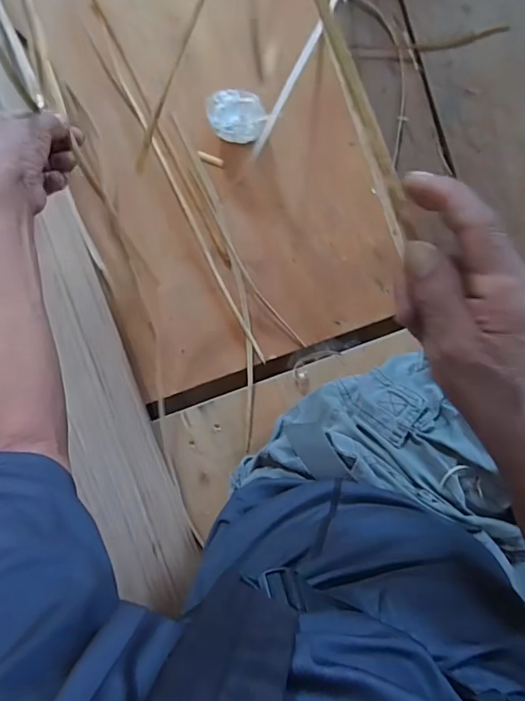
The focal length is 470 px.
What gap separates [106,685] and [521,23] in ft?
3.384

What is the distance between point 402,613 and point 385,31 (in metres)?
0.897

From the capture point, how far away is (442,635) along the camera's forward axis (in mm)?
288

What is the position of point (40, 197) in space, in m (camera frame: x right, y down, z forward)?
(-0.196, -0.135, 0.412)

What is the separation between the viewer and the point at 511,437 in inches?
9.27

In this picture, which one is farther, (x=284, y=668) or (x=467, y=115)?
(x=467, y=115)

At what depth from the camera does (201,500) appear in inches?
23.38

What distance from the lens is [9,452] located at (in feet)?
1.021

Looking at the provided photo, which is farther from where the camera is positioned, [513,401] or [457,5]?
[457,5]

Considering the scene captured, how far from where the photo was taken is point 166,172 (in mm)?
545

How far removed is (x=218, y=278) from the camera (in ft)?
1.830

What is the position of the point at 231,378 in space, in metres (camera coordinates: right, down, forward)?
(-0.038, 0.035, 0.573)

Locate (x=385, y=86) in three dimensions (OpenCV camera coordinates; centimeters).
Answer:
(21.5, -46.2, 81.8)

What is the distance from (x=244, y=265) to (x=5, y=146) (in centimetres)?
26.5

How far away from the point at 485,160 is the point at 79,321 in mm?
727

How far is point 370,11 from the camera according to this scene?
0.800 m

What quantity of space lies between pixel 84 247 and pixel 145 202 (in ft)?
0.293

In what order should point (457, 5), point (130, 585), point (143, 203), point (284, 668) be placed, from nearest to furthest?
point (284, 668) → point (130, 585) → point (143, 203) → point (457, 5)

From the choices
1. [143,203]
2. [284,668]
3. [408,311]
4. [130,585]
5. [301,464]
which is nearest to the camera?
[284,668]

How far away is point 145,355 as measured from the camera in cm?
57.2

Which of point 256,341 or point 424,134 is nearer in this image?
point 256,341

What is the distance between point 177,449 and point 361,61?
72.8 centimetres

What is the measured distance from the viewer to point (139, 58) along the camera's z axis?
535 millimetres
